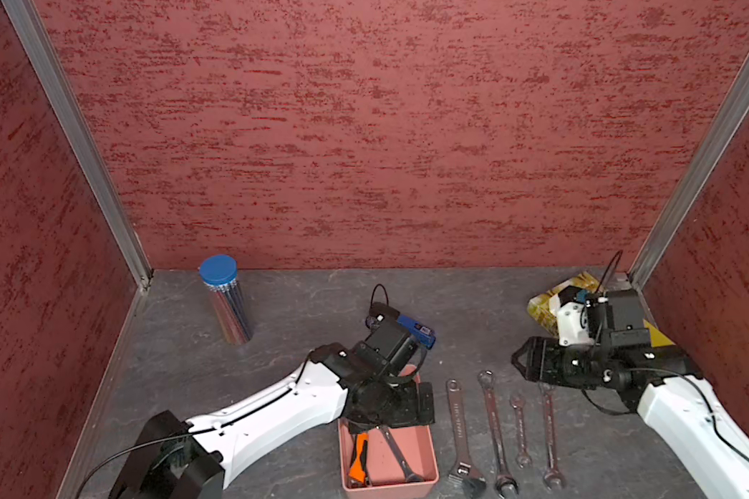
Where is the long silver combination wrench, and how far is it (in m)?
(474, 484), 0.913 m
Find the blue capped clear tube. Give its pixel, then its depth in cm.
(218, 273), 95.4 cm
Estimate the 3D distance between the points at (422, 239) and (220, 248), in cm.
47.5
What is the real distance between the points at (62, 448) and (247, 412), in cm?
64.0
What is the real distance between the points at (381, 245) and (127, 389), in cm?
62.7
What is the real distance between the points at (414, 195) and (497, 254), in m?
0.266
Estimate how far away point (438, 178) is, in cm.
106.2
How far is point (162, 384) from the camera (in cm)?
104.0
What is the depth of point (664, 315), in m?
1.190
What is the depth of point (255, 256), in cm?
123.1
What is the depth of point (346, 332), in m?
1.127
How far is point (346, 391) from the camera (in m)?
0.596
